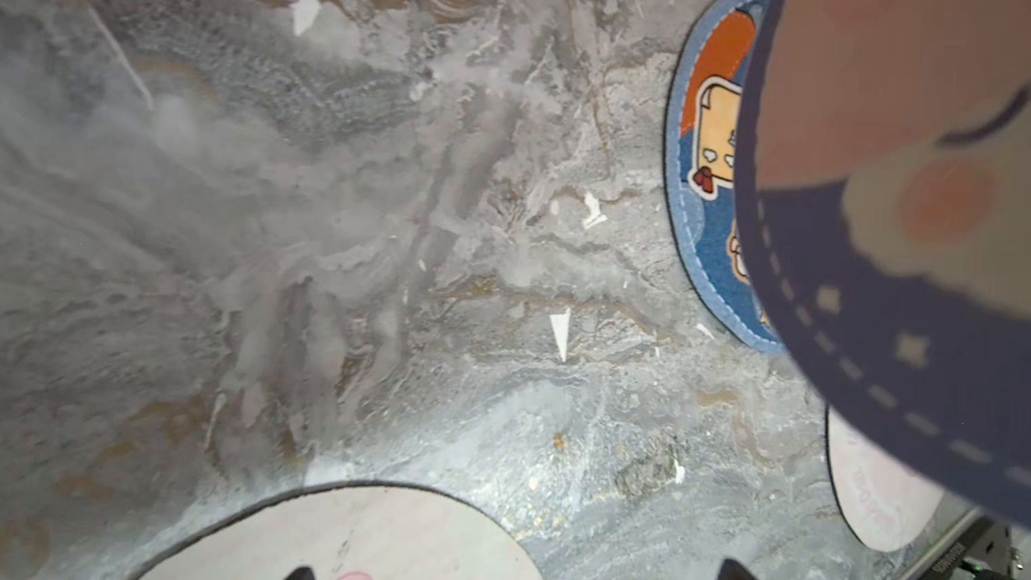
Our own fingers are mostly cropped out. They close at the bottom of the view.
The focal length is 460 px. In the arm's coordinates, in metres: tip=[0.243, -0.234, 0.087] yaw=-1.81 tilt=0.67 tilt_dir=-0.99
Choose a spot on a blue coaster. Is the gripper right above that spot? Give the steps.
Blue coaster: pixel (699, 117)
Spot straight below the gripper: (420, 473)
Offset right in the image ≈ 0.128 m
Offset up in the image ≈ 0.136 m
Image right, in the arm's axes = (cos(yaw), sin(yaw)) = (cos(-1.81), sin(-1.81)) = (-0.237, -0.972)
Image up, in the arm's axes = (-sin(yaw), cos(yaw)) = (0.972, -0.237)
Move = offset right × image right + offset up × image up = 0.128 × (-0.237, -0.972) + 0.136 × (0.972, -0.237) = (0.102, -0.157) m
Target = tip + move = (0.243, -0.234) + (0.102, -0.157) = (0.345, -0.391) m
Length of the move = √(0.102² + (-0.157)²) = 0.187 m
Lined up (within 0.02 m)? 0.187 ≥ 0.02, so no
